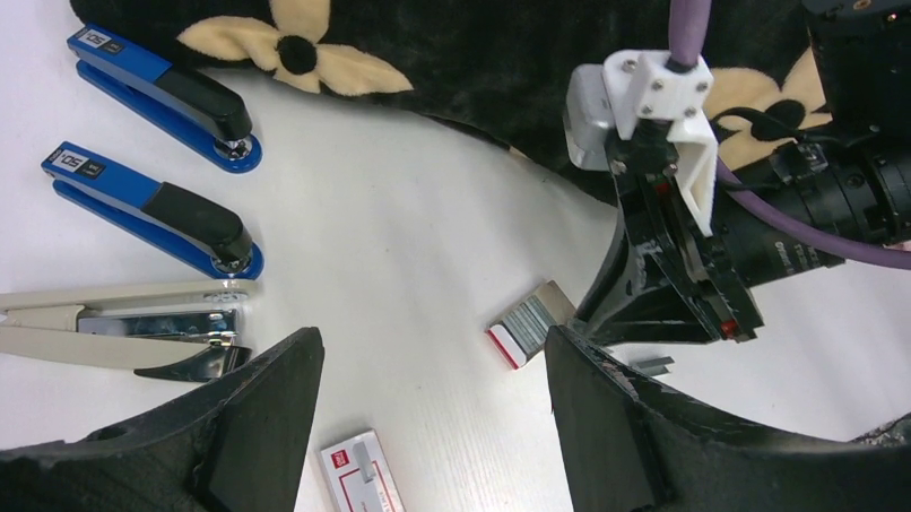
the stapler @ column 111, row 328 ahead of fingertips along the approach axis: 89 millimeters.
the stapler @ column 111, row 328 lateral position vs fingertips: 205 millimeters to the left.
